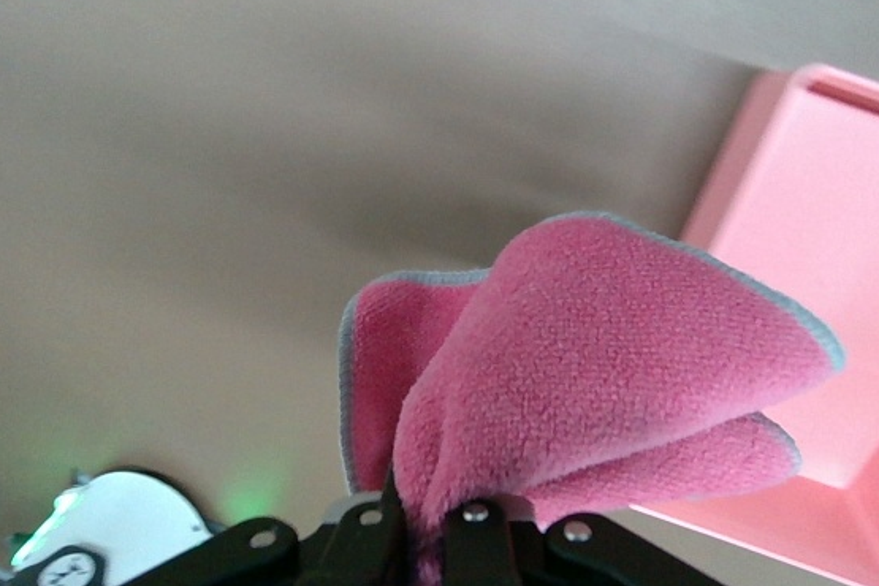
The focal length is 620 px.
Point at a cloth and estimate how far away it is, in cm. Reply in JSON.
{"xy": [604, 349], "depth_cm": 13.8}
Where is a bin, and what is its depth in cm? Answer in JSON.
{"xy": [873, 268], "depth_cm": 45.0}
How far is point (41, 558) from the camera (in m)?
0.55
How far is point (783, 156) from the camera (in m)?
0.43
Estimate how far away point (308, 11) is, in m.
0.45
